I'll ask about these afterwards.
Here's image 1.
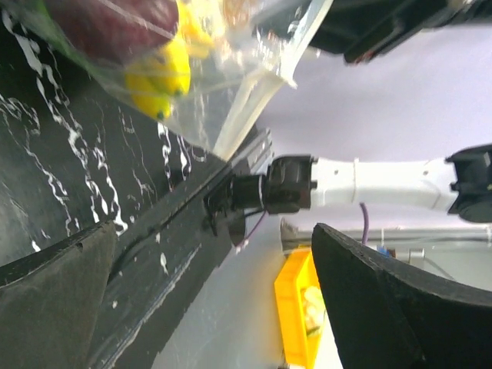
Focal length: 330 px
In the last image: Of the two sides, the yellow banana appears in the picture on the left.
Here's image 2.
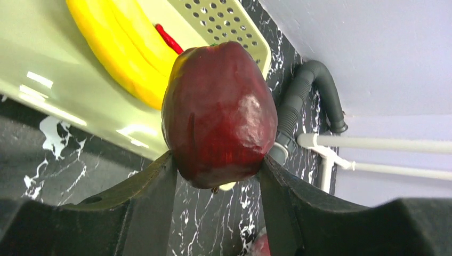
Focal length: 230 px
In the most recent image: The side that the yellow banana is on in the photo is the left.
